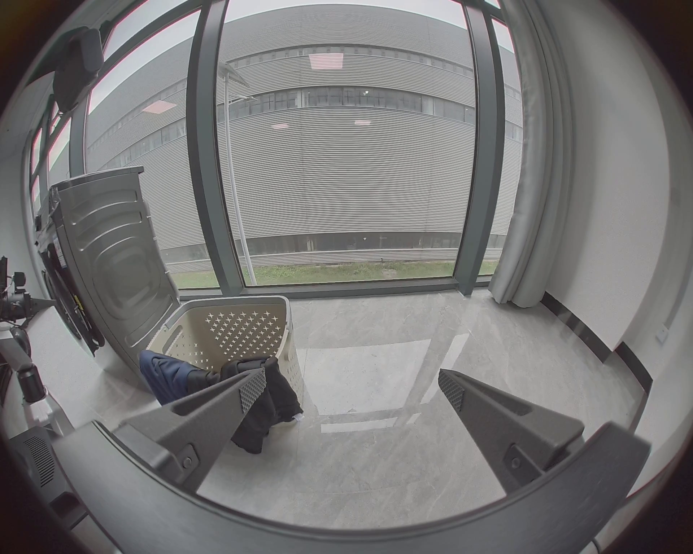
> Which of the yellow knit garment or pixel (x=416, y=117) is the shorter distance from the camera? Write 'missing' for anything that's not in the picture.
missing
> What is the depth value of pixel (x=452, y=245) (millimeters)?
1135 mm or so.
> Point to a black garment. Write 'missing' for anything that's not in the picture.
(x=271, y=404)
